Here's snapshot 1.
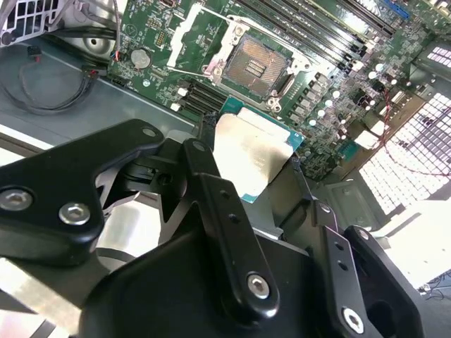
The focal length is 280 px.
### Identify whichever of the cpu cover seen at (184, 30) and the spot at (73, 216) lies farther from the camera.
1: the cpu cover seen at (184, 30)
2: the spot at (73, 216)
1

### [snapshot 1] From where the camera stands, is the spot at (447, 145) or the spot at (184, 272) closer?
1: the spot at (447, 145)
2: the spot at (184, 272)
2

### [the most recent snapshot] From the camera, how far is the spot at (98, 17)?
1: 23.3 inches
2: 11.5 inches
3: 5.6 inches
2

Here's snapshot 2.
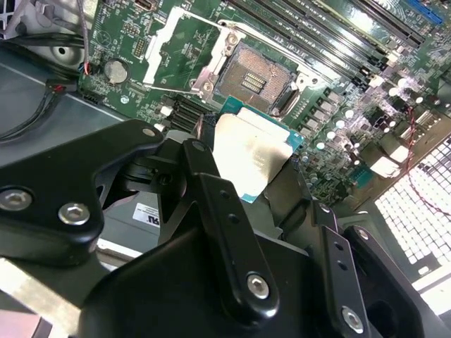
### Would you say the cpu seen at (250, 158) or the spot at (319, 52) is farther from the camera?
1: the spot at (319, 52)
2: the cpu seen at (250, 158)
1

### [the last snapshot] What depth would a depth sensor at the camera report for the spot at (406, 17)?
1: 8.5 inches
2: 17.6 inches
1

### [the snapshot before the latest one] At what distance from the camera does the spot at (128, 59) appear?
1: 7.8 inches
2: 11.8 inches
2

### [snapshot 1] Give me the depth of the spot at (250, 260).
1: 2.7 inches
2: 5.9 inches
1

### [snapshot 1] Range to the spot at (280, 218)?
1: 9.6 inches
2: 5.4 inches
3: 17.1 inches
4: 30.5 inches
2

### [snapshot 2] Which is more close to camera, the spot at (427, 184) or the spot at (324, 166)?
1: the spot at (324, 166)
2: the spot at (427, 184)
2

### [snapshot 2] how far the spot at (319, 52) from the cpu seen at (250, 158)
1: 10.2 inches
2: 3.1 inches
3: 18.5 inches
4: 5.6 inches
4

